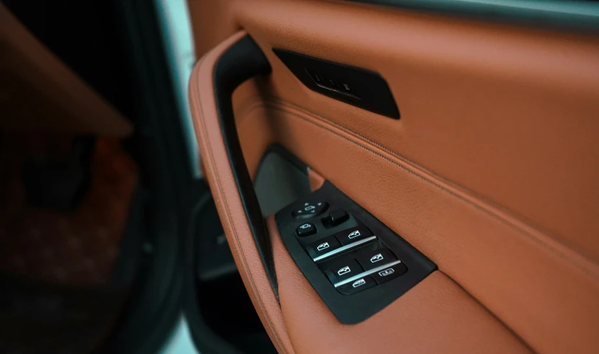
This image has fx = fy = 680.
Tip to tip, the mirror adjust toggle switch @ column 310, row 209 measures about 1.2 inches.
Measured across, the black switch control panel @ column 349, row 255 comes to 2.8 inches.
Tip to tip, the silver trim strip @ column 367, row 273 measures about 2.0 inches.
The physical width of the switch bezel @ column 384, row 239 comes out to 2.7 inches.
